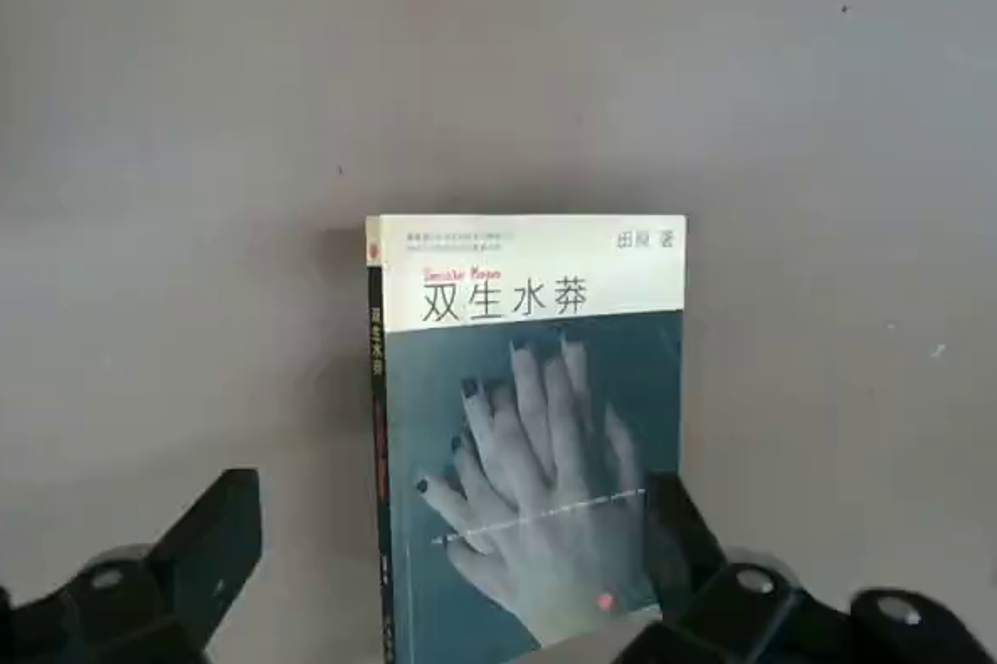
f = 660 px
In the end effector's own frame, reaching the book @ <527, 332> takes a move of 0.9 inches right, 0.1 inches up and 6.1 inches forward.
